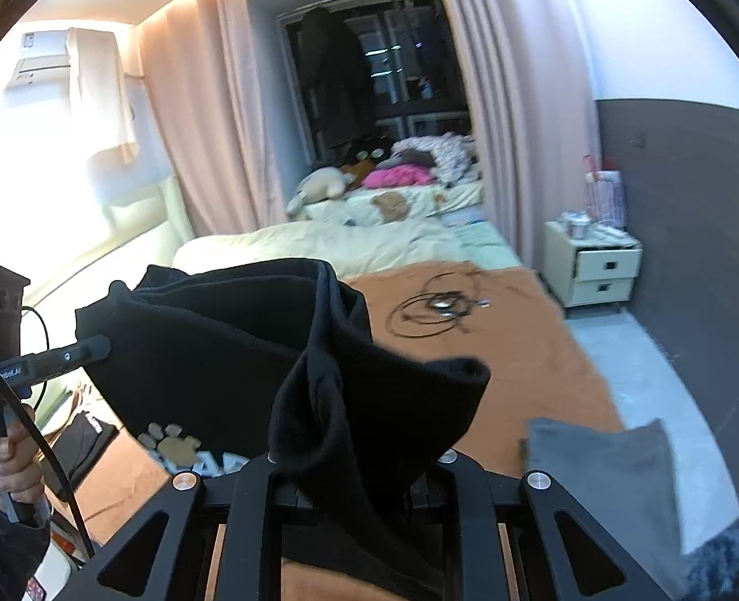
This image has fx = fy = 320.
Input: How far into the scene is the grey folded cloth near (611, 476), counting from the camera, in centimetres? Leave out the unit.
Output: 26.3
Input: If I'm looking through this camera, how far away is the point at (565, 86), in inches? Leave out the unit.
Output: 49.4
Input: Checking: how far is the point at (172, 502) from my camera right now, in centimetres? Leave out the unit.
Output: 5.2
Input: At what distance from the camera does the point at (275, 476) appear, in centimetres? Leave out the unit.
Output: 7.1
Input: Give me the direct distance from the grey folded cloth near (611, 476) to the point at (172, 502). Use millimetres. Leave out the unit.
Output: 444
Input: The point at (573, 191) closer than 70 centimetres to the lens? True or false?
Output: false
